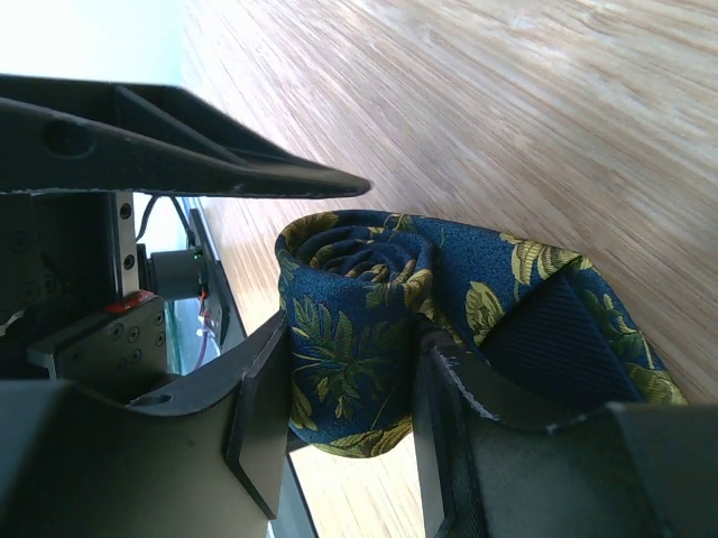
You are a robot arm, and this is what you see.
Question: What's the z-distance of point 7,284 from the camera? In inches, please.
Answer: approx. 4.7 in

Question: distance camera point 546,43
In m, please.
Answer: approx. 0.116 m

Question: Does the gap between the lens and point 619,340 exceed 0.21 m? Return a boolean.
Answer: false

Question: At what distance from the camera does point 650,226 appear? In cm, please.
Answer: approx. 9.8 cm

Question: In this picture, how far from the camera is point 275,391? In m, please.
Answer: approx. 0.081 m

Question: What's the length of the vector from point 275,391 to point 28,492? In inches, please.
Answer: approx. 2.0 in

